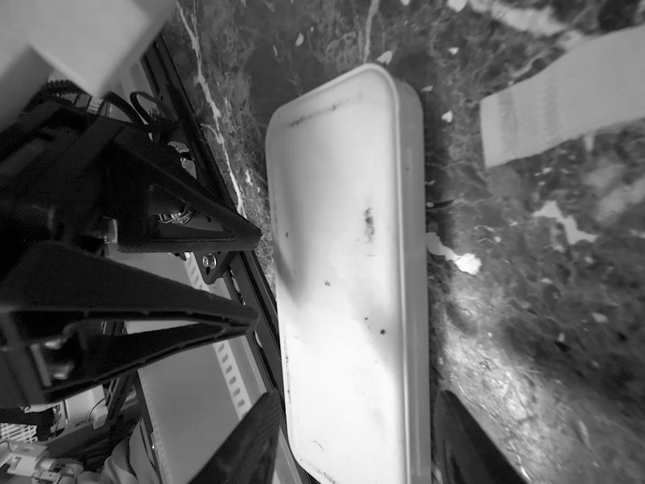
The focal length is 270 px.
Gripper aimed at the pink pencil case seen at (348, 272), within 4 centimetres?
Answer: yes
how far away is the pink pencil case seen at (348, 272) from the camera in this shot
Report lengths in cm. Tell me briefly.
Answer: Depth: 12.5 centimetres.
